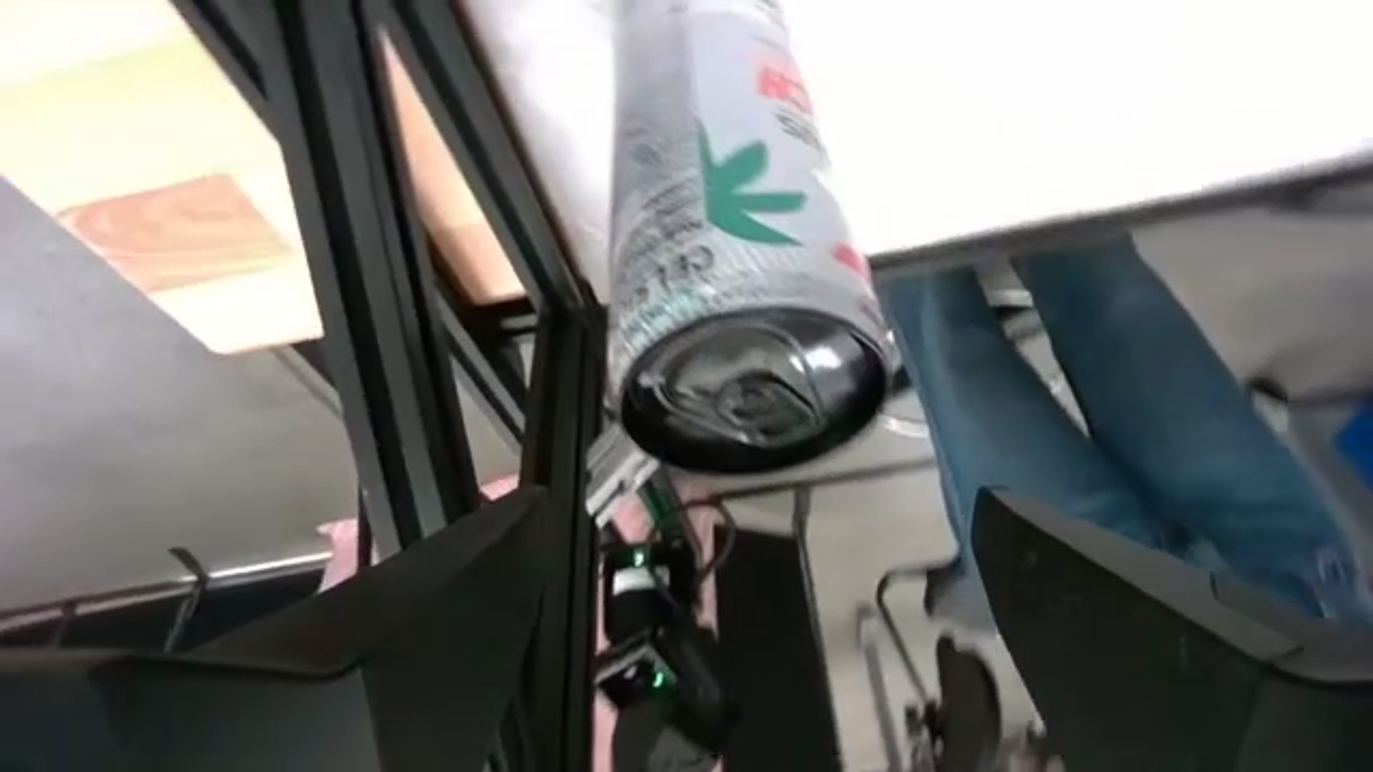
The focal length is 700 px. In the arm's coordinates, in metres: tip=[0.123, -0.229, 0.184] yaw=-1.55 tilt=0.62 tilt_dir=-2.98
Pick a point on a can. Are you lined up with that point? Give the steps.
Can: pixel (745, 354)
Spot straight below the gripper: (715, 259)
Gap right in the picture ≈ 0.005 m
Gap up in the picture ≈ -0.015 m
Picture right, in the arm's axes = (cos(yaw), sin(yaw)) = (cos(-1.55), sin(-1.55)) = (0.021, -1.000)
Picture up, in the arm's axes = (-sin(yaw), cos(yaw)) = (1.000, 0.021)
Move = gap right * picture right + gap up * picture up = 0.005 * (0.021, -1.000) + (-0.015) * (1.000, 0.021) = (-0.015, -0.005) m
New position = tip + move = (0.123, -0.229) + (-0.015, -0.005) = (0.108, -0.234) m
Length of the move = sqrt((-0.015)^2 + (-0.005)^2) = 0.016 m
Lined up (within 0.02 m)? 0.016 < 0.02, so yes
